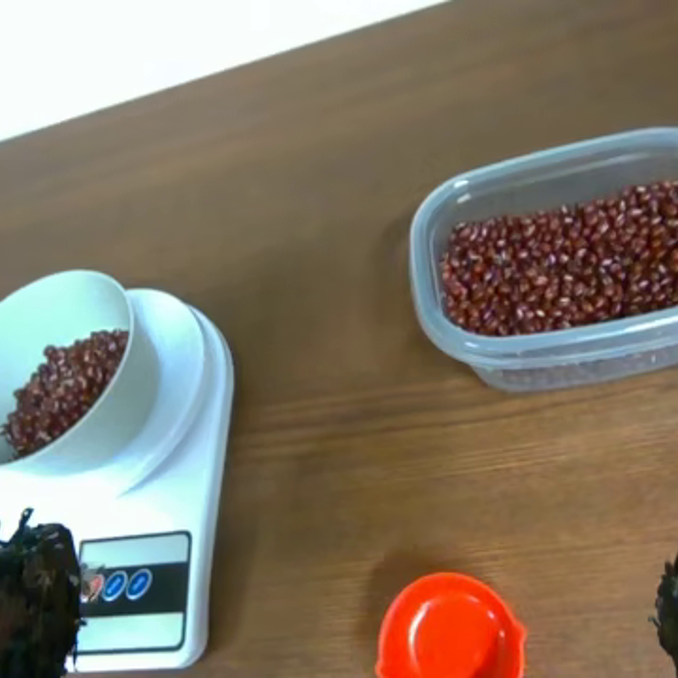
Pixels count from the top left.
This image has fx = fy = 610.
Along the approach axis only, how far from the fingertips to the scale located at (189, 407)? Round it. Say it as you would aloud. Twenty-two centimetres.
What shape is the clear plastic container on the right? It is a rectangle with rounded corners.
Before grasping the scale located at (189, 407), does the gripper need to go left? Yes.
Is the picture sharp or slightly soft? The picture is slightly soft, with fine details a little blurred.
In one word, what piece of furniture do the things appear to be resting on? Table
